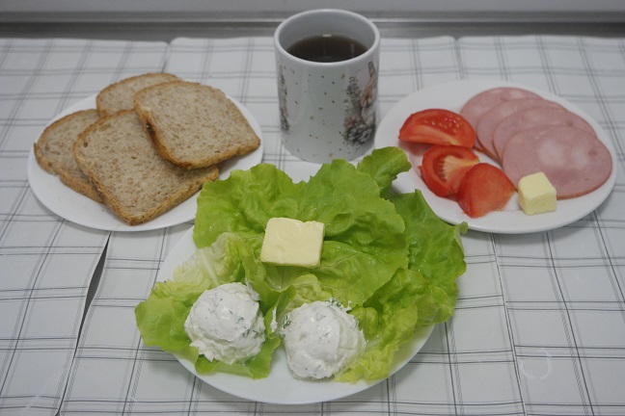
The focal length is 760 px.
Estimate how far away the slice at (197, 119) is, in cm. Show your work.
Endpoints: (134, 98), (260, 145)
Real span ~ 10.9 cm
Span in pixels = sqrt((260 - 134)**2 + (145 - 98)**2) = 134 px
Distance = focal length * real span / span in pixels = 760 * 10.9 / 134 = 61.8 cm
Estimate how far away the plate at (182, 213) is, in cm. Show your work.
Endpoints: (26, 160), (262, 160)
Real span ~ 19.5 cm
Span in pixels = 262 - 26 = 236 px
Distance = focal length * real span / span in pixels = 760 * 19.5 / 236 = 62.8 cm
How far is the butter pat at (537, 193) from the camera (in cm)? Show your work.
Endpoints: (538, 172), (537, 214)
Real span ~ 3.2 cm
Span in pixels = sqrt((538 - 537)**2 + (214 - 172)**2) = 42 px
Distance = focal length * real span / span in pixels = 760 * 3.2 / 42 = 57.9 cm
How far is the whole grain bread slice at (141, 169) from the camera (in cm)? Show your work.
Endpoints: (108, 115), (174, 207)
Real span ~ 8.9 cm
Span in pixels = sqrt((174 - 108)**2 + (207 - 115)**2) = 113 px
Distance = focal length * real span / span in pixels = 760 * 8.9 / 113 = 59.9 cm
